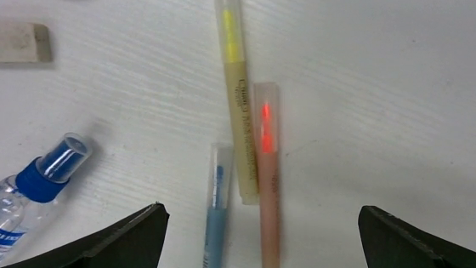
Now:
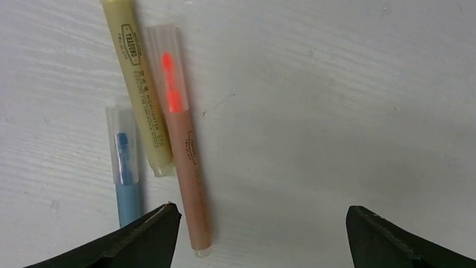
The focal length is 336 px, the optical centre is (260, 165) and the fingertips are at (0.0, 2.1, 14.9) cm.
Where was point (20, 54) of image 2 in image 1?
[146, 95]
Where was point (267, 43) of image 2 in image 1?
[348, 102]
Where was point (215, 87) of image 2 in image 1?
[300, 134]
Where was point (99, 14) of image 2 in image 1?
[216, 70]
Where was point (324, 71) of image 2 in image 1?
[393, 127]
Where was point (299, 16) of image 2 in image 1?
[377, 82]
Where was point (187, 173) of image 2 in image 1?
[269, 203]
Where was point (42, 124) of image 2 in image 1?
[152, 153]
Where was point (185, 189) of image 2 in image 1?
[265, 217]
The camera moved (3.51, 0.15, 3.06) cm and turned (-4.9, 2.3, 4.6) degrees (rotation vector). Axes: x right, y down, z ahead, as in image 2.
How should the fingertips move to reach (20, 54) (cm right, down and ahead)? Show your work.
Same point in image 1: (146, 95)
Lens distortion: small
With the camera's turn undone = (146, 95) rotated by (4.9, -2.3, -4.6) degrees = (122, 73)
Shift in x = 122 - 20 = 102 px
Pixels from centre = 122 - 260 = -138 px
Depth = (focal length · move right - pixels from centre · move ahead) / shift = (336 · 3.51 - (-138) · 3.06) / 102 = (1179.36 - (-422.28)) / 102 = 1601.64 / 102 = 15.7 cm
Right of the camera ≈ -11.4 cm
Down from the camera ≈ -5.3 cm
Offset = (right, down, depth) - fingertips = (-11.4, -5.3, 15.7) - (0.0, 2.1, 14.9) = (-11.4, -7.4, 0.8) cm
Between the fingers? no
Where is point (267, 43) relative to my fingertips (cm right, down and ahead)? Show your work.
Same point in image 1: (348, 102)
Lens distortion: small
With the camera's turn undone = (348, 102) rotated by (4.9, -2.3, -4.6) degrees = (329, 66)
Shift in x = 329 - 267 = 62 px
Pixels from centre = 329 - 260 = 69 px
Depth = (focal length · move right - pixels from centre · move ahead) / shift = (336 · 3.51 - 69 · 3.06) / 62 = (1179.36 - 211.14) / 62 = 968.22 / 62 = 15.6 cm
Right of the camera = (x - centre x) · depth / focal length = (267 - 260) · 15.6 / 336 = 0.3 cm
Down from the camera = (y - centre y) · depth / focal length = (43 - 165) · 15.6 / 336 = -5.7 cm
Offset = (right, down, depth) - fingertips = (0.3, -5.7, 15.6) - (0.0, 2.1, 14.9) = (0.3, -7.8, 0.7) cm
Between the fingers? no
